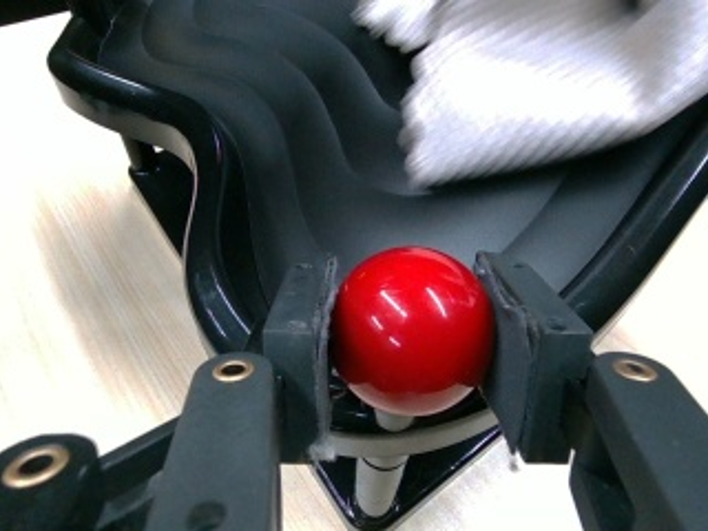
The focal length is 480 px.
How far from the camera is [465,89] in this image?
0.530ft

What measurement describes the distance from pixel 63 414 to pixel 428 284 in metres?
0.214

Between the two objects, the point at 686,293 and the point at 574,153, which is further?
the point at 686,293

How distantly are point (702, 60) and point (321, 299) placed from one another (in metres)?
0.119

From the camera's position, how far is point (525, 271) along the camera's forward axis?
90mm

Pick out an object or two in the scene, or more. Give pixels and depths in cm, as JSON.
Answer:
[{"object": "red ball", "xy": [410, 328], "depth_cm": 8.0}, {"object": "white cloth", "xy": [569, 82], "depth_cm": 14.5}]

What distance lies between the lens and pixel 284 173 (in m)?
0.171

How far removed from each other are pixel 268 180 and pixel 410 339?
10.4cm

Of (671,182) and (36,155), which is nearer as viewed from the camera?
(671,182)

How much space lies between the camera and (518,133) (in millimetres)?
146

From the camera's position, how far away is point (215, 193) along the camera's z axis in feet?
0.450

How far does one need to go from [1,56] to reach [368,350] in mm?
520

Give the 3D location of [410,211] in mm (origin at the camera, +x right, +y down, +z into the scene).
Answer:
(19, -18, 163)

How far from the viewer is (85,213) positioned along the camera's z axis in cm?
30.8

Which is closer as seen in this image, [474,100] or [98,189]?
[474,100]

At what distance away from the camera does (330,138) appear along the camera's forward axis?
0.182 metres

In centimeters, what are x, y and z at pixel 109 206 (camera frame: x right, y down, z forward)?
(-15.8, -3.8, 31.2)

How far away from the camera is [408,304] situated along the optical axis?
8.1cm
